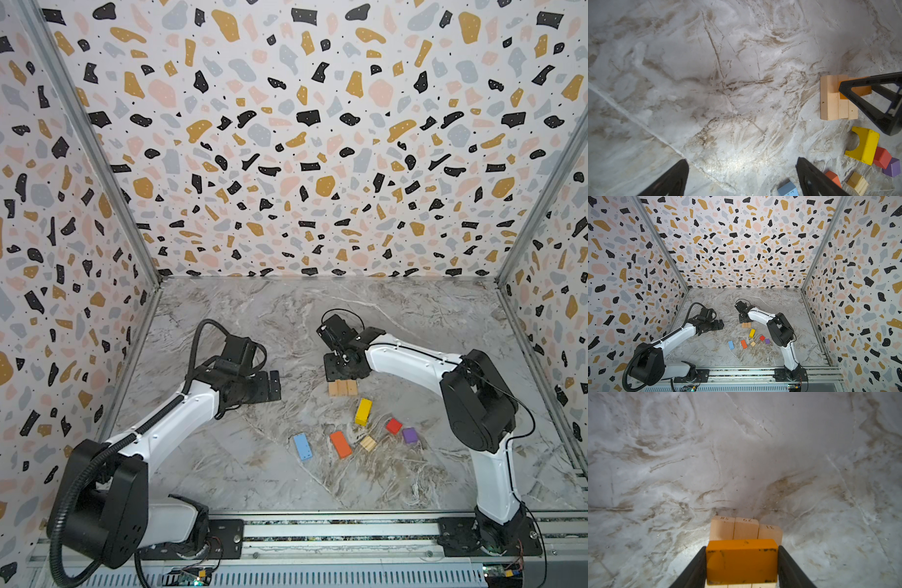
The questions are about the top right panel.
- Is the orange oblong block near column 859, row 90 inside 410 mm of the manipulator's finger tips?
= Yes.
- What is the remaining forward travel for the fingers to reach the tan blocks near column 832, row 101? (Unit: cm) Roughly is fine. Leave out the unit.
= 11
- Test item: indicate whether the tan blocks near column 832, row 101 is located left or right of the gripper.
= right
